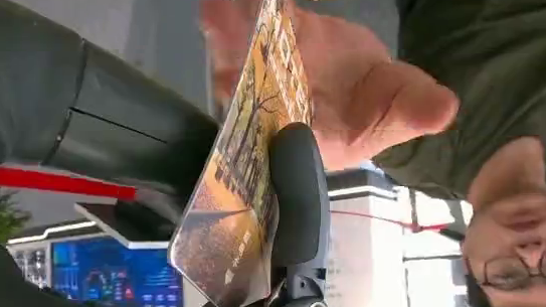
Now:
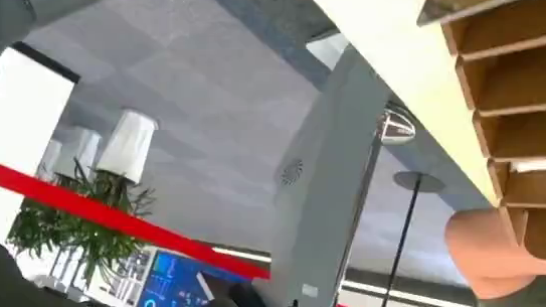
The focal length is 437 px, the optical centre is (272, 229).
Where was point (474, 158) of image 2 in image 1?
out of view
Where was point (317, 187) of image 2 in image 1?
[165, 83]
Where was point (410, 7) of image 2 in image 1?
out of view
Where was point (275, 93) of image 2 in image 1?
[97, 14]
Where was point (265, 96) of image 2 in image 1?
[89, 21]
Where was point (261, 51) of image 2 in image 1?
out of view
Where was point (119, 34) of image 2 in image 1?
out of view
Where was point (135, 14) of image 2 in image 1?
out of view
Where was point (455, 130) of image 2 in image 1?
out of view
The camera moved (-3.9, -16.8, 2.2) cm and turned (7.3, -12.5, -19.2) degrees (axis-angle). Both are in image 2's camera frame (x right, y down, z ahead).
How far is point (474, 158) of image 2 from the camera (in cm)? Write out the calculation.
Match in image 1: out of view, so can't triangulate
Depth by eye ≈ 42.7 cm
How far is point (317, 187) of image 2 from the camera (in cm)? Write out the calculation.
Match in image 1: (165, 83)
Lens distortion: small
Corrected for the turn = (165, 83) rotated by (-7.3, 12.5, 19.2) degrees = (305, 134)
Parallax in y = 134 − 187 = -53 px
Pixels from centre = 134 − 229 = -95 px
Depth = (focal length × move down − pixels from centre × move ahead) / parallax = (437 × (-16.8) − (-95) × 2.2) / (-53) = (-7341.6 − (-209)) / (-53) = -7132.6 / (-53) = 134.6 cm
